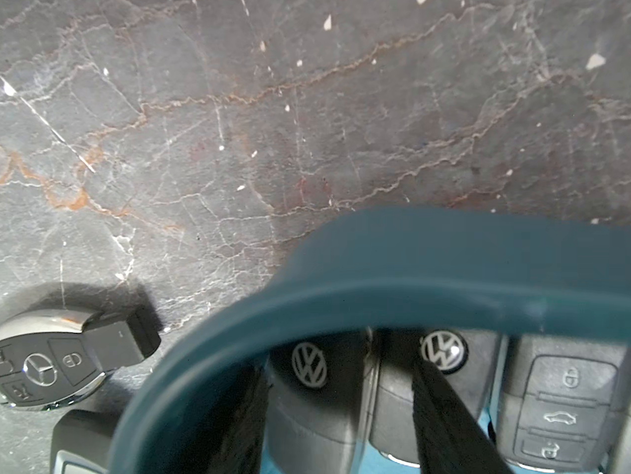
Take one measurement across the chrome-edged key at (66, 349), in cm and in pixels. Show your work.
Physical size ≈ 3.3 cm
Edges: (58, 309), (78, 401)
Size in the image = √((78 − 58)² + (401 − 309)²) = 94 px
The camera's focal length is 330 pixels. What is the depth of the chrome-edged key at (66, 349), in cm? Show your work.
Depth = focal length × physical size ÷ size in the image = 330 × 3.3 ÷ 94 = 11.6 cm
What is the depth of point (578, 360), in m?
0.088
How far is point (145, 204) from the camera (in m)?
0.114
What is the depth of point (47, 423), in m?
0.149
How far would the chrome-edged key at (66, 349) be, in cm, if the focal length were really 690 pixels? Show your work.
Depth = focal length × physical size ÷ size in the image = 690 × 3.3 ÷ 94 = 24.2 cm
